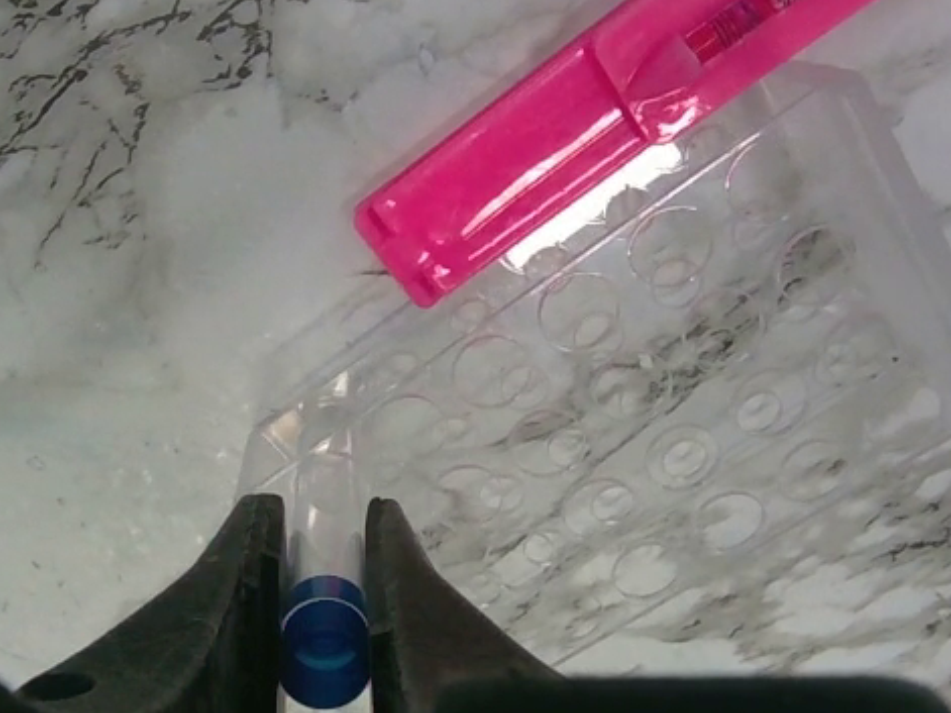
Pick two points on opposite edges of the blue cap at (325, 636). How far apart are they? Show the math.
Physical size ≈ 1.7 cm
Endpoints: (325, 576), (325, 707)
Size in pixels = 707 - 576 = 131 px
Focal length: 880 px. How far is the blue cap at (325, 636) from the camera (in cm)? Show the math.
Depth = focal length × physical size / size in pixels = 880 × 1.7 / 131 = 11.4 cm
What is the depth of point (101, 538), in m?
0.214
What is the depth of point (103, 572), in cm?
21.9
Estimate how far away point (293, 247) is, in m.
0.184
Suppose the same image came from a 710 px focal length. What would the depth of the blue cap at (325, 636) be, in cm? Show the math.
Depth = focal length × physical size / size in pixels = 710 × 1.7 / 131 = 9.2 cm
